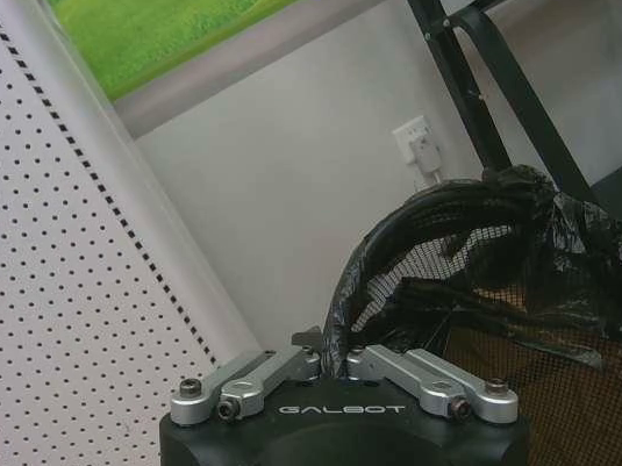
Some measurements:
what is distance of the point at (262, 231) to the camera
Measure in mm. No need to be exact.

1029 mm

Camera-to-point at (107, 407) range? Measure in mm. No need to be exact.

495 mm

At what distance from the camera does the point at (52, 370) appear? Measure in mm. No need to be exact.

478 mm

